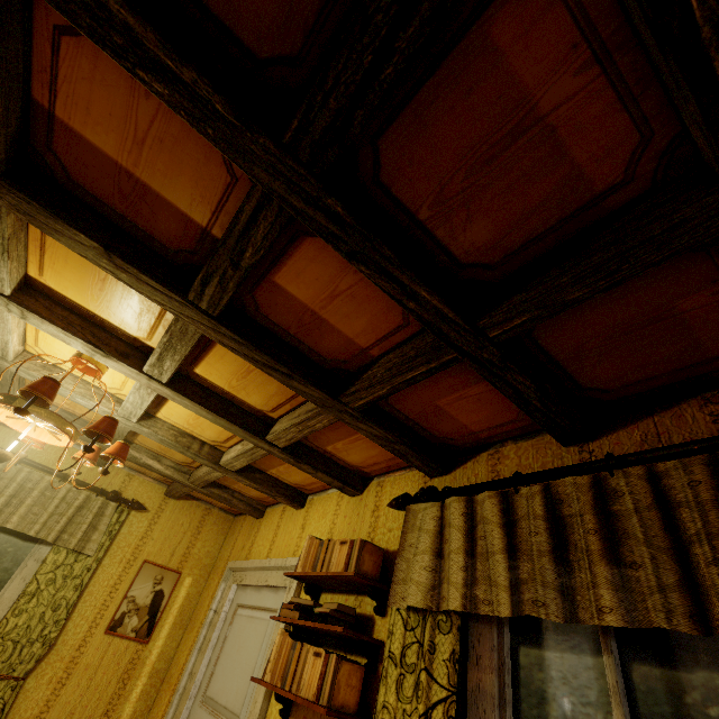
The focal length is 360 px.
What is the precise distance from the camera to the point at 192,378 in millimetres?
2271

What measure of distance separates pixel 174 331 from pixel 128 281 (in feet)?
1.01

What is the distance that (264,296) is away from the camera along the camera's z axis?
1.60 meters

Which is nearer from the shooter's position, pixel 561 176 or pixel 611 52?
pixel 611 52

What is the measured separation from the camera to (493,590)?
1.40 m

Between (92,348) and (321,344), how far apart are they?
1351mm

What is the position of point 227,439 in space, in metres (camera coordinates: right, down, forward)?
(-1.05, 0.64, 2.87)

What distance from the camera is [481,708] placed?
1.38 meters

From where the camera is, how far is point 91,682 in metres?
3.22

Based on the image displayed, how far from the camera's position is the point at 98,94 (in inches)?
44.1

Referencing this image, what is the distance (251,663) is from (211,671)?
679mm

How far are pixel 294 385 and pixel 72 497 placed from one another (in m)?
3.21

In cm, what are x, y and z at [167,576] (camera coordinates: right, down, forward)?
(-206, 234, 387)

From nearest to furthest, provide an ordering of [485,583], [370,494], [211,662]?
[485,583] < [370,494] < [211,662]

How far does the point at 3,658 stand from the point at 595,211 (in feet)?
16.1

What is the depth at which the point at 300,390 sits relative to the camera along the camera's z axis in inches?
73.9

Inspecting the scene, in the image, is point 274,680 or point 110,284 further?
point 274,680

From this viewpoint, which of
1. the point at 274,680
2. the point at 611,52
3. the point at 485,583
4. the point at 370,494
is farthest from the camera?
the point at 370,494

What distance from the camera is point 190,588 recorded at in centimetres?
396

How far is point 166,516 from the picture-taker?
409cm

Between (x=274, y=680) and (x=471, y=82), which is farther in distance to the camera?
(x=274, y=680)

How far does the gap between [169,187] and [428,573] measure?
1.93 meters

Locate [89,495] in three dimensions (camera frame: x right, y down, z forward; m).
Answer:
(-2.71, 1.37, 3.60)
